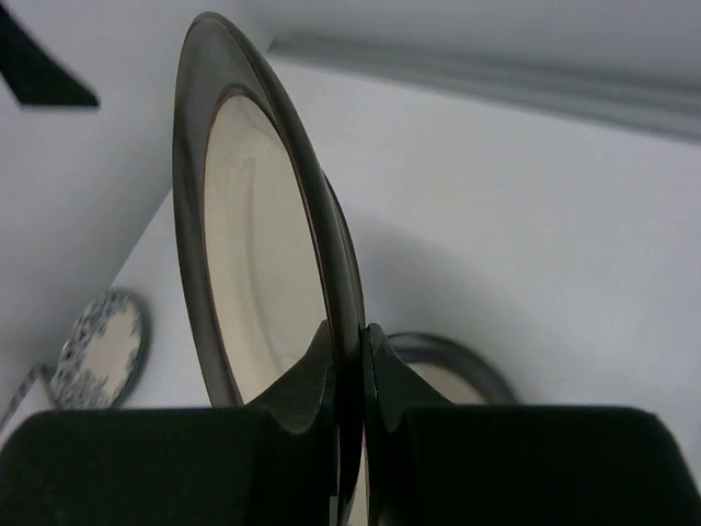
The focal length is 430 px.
I'd like the distance from the camera to the surface at (x=468, y=91). Use cm.
Answer:
51.1
Which is closer to the camera if you compare the surface at (x=23, y=453) and the surface at (x=651, y=292)?
Answer:
surface at (x=23, y=453)
Say the depth of the surface at (x=278, y=229). Use cm.
Answer:
20.2
The surface at (x=509, y=235) is how far from the camera, in cm?
Answer:
42.1
